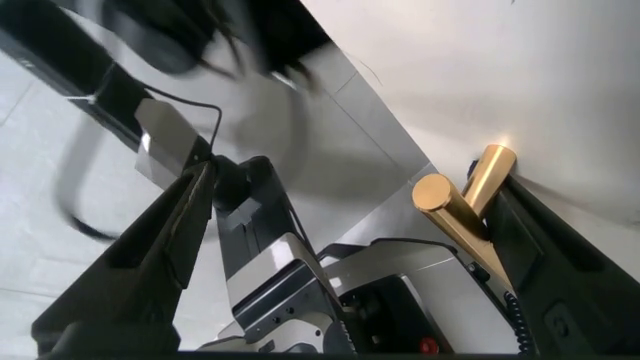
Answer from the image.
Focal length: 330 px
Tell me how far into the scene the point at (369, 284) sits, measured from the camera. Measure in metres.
0.614 metres
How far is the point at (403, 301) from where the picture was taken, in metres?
0.557 metres
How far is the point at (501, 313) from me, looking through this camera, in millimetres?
489 millimetres
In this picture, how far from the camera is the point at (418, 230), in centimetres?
86.1 centimetres
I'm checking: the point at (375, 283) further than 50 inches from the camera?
no
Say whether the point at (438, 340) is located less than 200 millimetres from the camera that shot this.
no
